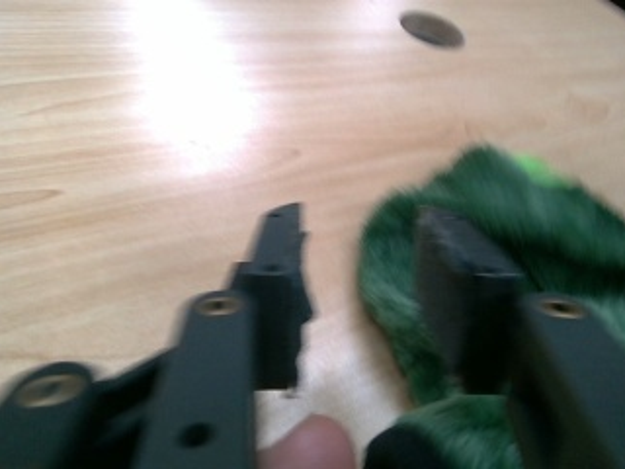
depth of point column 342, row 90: 237 mm
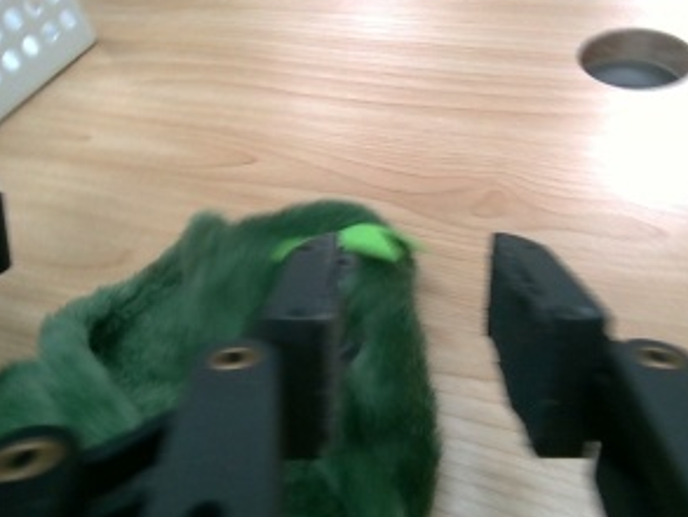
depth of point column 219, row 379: 64 mm
